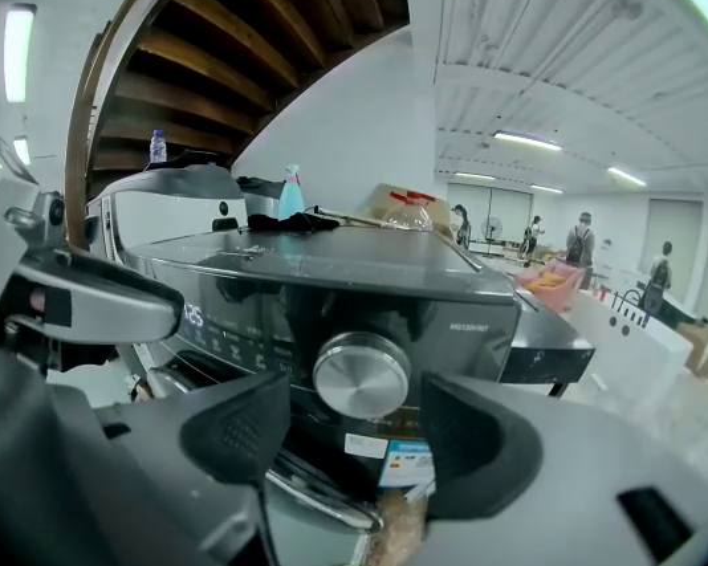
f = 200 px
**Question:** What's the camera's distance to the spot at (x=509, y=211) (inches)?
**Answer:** About 200.2 inches from the camera.

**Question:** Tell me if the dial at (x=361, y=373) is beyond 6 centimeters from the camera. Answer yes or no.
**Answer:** yes

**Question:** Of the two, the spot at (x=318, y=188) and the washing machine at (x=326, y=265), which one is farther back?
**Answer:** The spot at (x=318, y=188), by depth.

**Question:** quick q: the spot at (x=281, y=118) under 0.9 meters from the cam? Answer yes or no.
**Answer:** no

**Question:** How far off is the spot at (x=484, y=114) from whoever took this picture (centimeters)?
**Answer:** It's 214.0 centimeters away.

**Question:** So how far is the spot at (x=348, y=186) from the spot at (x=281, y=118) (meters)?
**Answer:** ~0.844 meters

